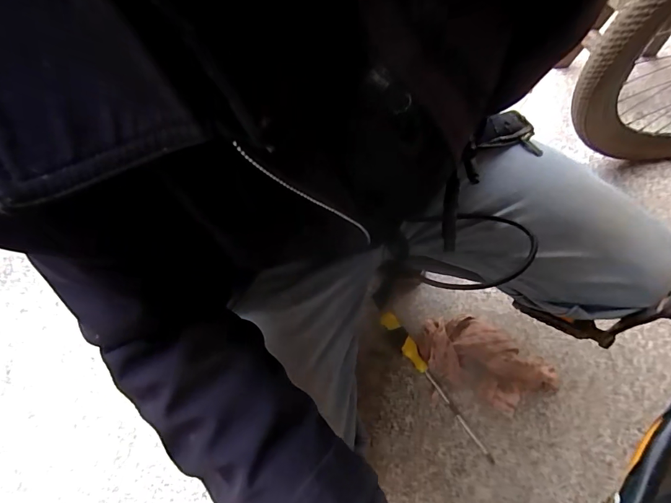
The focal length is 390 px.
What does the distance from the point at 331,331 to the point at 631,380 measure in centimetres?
48.0

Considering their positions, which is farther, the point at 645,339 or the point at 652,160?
the point at 652,160

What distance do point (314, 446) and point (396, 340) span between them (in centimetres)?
39.4

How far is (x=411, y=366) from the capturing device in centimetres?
64.0

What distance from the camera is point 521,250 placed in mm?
454

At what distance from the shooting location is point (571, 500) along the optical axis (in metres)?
0.543

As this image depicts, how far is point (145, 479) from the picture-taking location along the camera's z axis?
0.550 m

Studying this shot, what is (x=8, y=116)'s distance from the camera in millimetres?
119

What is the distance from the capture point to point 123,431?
1.931 ft

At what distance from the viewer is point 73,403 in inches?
24.18

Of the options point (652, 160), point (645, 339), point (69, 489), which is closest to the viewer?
point (69, 489)

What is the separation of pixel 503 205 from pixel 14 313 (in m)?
0.863

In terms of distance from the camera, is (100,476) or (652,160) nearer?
(100,476)

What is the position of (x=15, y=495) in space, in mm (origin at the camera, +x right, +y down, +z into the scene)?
(-482, 367, 536)

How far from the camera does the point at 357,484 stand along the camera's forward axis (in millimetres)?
272

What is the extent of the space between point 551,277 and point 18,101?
19.16 inches

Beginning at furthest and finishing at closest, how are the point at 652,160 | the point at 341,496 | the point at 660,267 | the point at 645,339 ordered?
the point at 652,160
the point at 645,339
the point at 660,267
the point at 341,496

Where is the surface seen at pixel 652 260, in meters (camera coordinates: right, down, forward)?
(0.330, 0.010, 0.446)

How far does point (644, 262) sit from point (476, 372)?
0.906ft

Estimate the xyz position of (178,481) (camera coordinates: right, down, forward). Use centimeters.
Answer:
(-23.3, 33.8, 54.8)

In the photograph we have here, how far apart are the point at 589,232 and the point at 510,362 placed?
0.809 feet

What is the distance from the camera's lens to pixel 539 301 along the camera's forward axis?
50.0 cm
